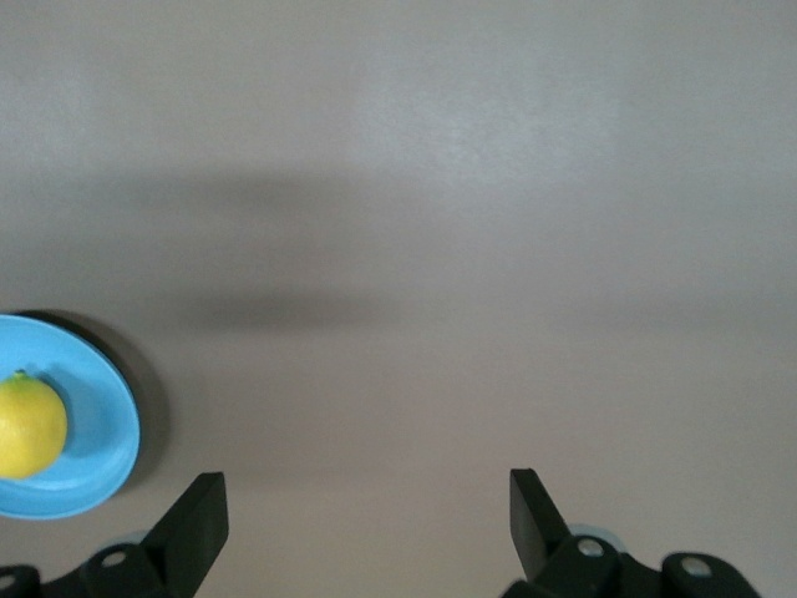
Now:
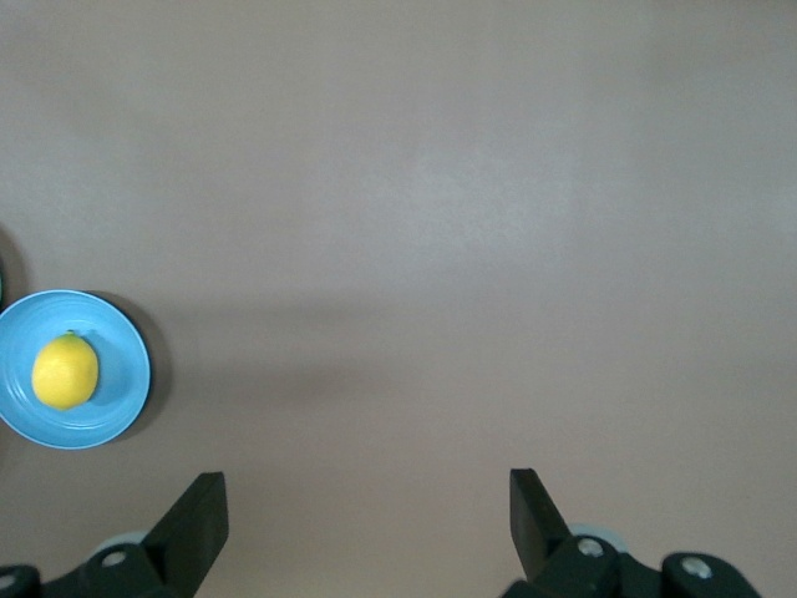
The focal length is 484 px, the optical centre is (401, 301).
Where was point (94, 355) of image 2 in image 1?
[58, 402]
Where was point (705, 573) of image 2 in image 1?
on the gripper
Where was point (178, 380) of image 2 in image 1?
[179, 424]
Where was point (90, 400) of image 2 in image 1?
[63, 456]
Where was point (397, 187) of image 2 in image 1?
[488, 159]
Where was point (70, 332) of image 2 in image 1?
[20, 372]
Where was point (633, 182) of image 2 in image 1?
out of view
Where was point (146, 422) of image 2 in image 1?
[140, 475]
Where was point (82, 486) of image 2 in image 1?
[65, 548]
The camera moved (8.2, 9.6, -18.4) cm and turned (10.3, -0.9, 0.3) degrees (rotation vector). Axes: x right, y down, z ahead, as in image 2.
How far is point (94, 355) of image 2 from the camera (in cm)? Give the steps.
Match in image 1: (58, 402)
Lens distortion: small
With the camera's turn undone = (58, 402) rotated by (-10.3, 0.9, -0.3) degrees = (51, 498)
Parallax in y = 498 - 355 = 143 px
Pixels from centre = 498 - 301 = 197 px
Depth = (focal length * move down - pixels from centre * move ahead) / parallax = (484 * 9.6 - 197 * (-18.4)) / 143 = (4646.4 - (-3624.8)) / 143 = 8271.2 / 143 = 57.8 cm
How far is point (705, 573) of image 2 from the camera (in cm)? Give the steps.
Match in image 1: it moves with the camera, so can't triangulate
Depth ≈ 9.3 cm
